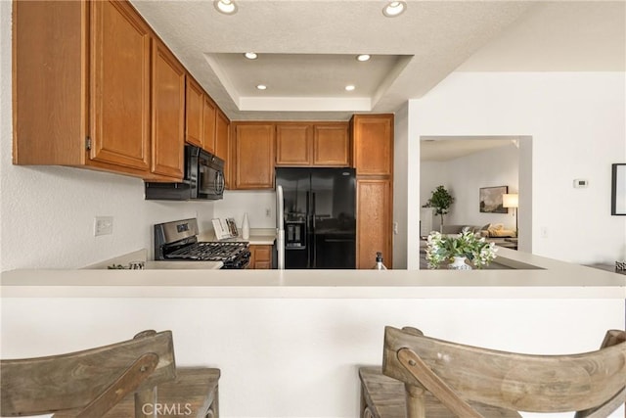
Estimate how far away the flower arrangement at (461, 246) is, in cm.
158.0
